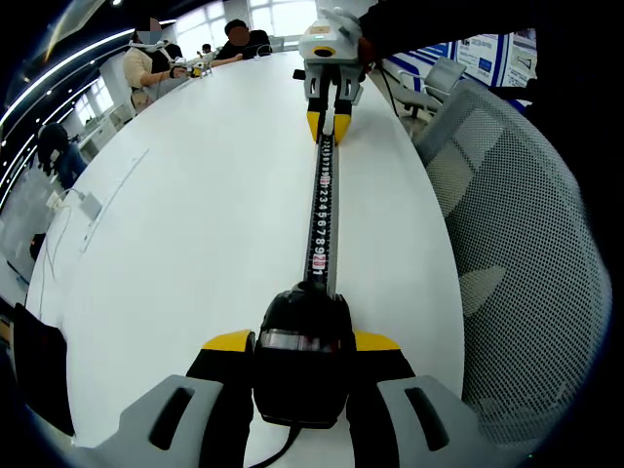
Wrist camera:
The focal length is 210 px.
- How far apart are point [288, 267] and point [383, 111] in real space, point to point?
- approx. 39 cm
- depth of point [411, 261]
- approx. 18 cm
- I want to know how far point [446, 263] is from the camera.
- approx. 18 cm
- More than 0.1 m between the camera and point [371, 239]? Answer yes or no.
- yes
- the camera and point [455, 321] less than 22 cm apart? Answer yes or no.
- yes
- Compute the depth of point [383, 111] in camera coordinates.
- approx. 36 cm
